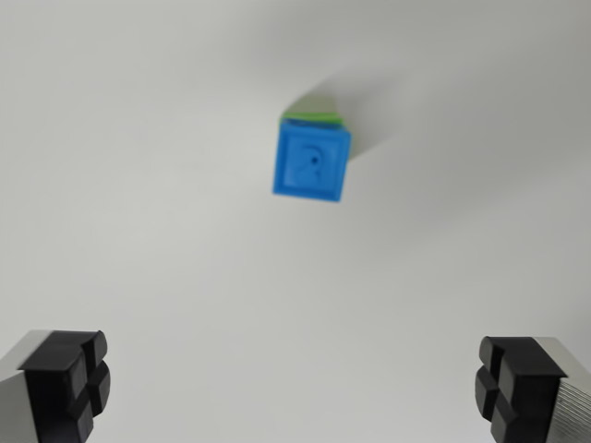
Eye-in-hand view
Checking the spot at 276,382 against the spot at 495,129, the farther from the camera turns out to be the spot at 276,382.
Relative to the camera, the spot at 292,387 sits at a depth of 21.1 inches.
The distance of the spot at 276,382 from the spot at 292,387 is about 0.7 inches.
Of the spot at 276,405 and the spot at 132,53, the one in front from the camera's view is the spot at 132,53.
